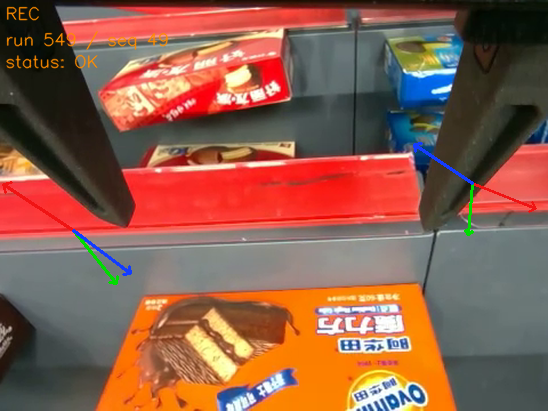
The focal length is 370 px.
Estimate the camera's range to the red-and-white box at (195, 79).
Approximately 447 mm
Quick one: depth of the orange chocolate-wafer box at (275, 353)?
Approximately 199 mm
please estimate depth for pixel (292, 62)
Approximately 525 mm
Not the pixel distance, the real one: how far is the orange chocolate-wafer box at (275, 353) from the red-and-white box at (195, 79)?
Approximately 349 mm
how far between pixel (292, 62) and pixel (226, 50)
Approximately 102 mm
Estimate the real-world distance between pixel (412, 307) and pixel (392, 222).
Approximately 52 mm
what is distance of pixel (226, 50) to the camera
Approximately 469 mm
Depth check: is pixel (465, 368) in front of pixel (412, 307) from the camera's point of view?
No
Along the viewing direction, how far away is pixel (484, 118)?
Approximately 74 mm
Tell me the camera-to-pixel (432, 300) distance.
Approximately 231 mm
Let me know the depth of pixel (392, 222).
Approximately 200 mm
